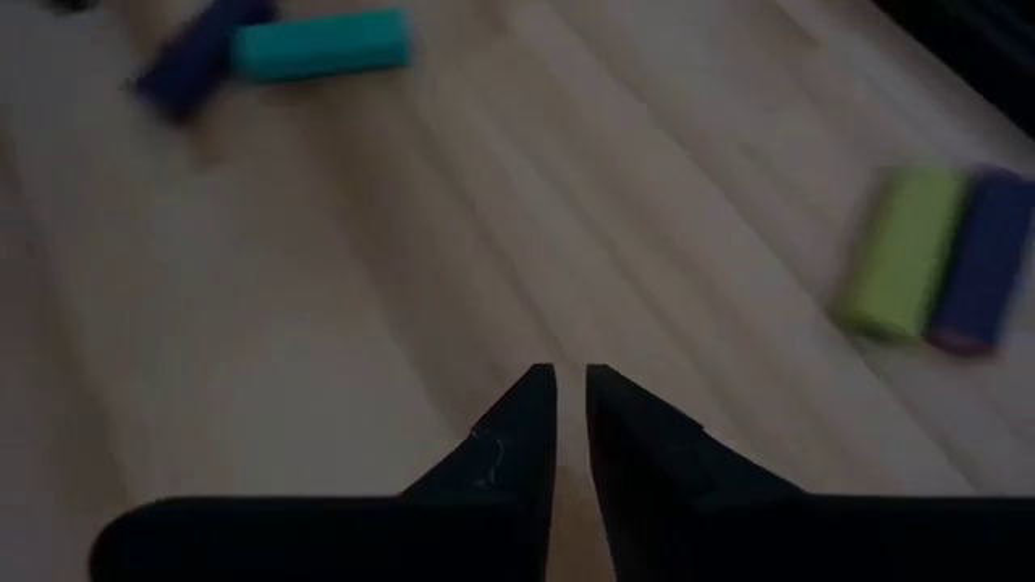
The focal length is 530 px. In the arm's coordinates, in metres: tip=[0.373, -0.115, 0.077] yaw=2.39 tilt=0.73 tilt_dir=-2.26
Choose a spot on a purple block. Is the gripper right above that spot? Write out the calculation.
Purple block: pixel (985, 261)
Where the gripper would land: (563, 431)
Error right in the image ≈ 0.156 m
Error up in the image ≈ 0.058 m
Image right, in the arm's axes = (cos(yaw), sin(yaw)) = (cos(2.39), sin(2.39)) = (-0.731, 0.683)
Image up, in the arm's axes = (-sin(yaw), cos(yaw)) = (-0.683, -0.731)
Move = error right × image right + error up × image up = 0.156 × (-0.731, 0.683) + 0.058 × (-0.683, -0.731) = (-0.154, 0.064) m
New position = tip + move = (0.373, -0.115) + (-0.154, 0.064) = (0.219, -0.051) m
Length of the move = √((-0.154)² + 0.064²) = 0.167 m
Lined up (within 0.02 m)? 0.167 ≥ 0.02, so no
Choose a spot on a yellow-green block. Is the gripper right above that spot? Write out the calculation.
Yellow-green block: pixel (898, 249)
Where the gripper would land: (563, 431)
Error right in the image ≈ 0.126 m
Error up in the image ≈ 0.063 m
Image right, in the arm's axes = (cos(yaw), sin(yaw)) = (cos(2.39), sin(2.39)) = (-0.731, 0.683)
Image up, in the arm's axes = (-sin(yaw), cos(yaw)) = (-0.683, -0.731)
Move = error right × image right + error up × image up = 0.126 × (-0.731, 0.683) + 0.063 × (-0.683, -0.731) = (-0.135, 0.040) m
New position = tip + move = (0.373, -0.115) + (-0.135, 0.040) = (0.238, -0.075) m
Length of the move = √((-0.135)² + 0.040²) = 0.141 m
Lined up (within 0.02 m)? 0.141 ≥ 0.02, so no
